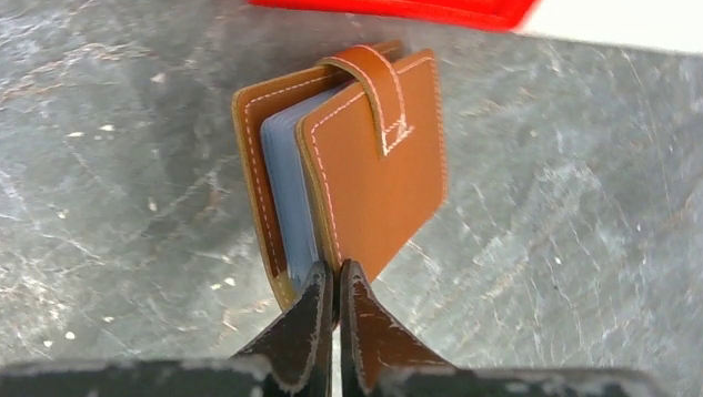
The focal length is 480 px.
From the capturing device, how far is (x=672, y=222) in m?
0.320

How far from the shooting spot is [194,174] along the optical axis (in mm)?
187

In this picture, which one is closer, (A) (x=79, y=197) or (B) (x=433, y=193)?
(A) (x=79, y=197)

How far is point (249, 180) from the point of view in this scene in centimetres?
13.8

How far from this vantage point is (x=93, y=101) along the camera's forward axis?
171 mm

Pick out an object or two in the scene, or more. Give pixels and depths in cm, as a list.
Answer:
- pale blue credit card [291,190]: 13.6 cm
- brown card holder [388,166]: 16.2 cm

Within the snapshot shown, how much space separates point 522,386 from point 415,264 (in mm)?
204

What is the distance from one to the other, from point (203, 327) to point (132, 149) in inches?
2.98

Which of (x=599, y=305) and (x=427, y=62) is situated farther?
(x=599, y=305)

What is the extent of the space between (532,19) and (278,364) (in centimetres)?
19.3

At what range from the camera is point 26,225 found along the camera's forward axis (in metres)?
0.164

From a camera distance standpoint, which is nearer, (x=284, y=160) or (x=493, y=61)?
(x=284, y=160)

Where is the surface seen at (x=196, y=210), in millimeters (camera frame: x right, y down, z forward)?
(-61, 5, 188)

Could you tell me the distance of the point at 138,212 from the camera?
179 millimetres

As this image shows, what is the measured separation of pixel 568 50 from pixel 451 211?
11.5cm

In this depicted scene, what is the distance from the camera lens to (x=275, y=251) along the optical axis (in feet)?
0.482

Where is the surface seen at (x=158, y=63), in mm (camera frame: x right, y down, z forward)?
(-72, -50, 179)

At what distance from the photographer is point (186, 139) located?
185 mm
